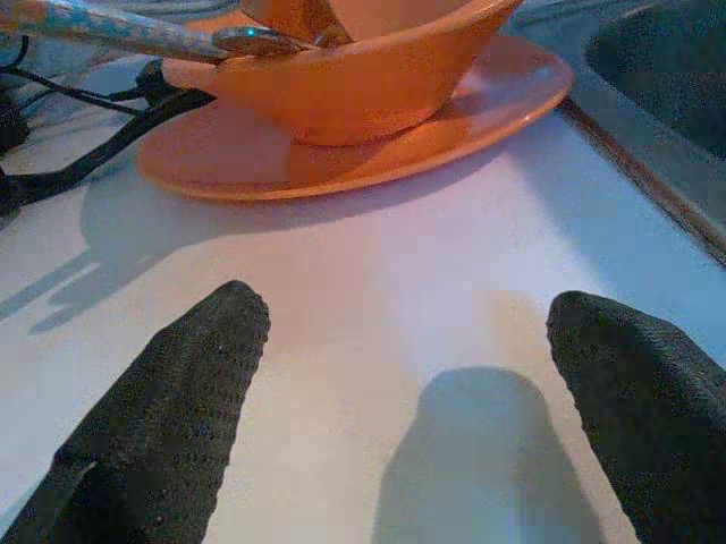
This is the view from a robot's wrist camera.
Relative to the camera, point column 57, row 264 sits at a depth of 22 cm.
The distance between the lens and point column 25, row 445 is 14 cm.
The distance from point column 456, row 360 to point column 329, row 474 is 4 cm.
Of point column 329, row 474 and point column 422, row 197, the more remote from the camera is point column 422, row 197.
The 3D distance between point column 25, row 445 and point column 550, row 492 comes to 15 cm.
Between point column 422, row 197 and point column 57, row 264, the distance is 18 cm.
